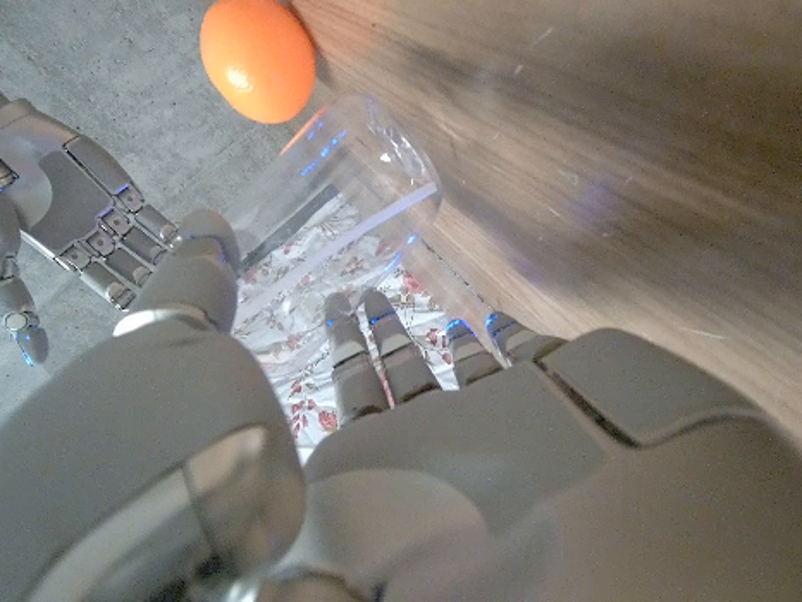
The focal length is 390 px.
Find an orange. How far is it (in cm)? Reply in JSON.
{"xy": [259, 55], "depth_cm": 25.0}
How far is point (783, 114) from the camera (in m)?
0.068
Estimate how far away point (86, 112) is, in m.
0.691
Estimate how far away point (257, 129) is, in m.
0.863
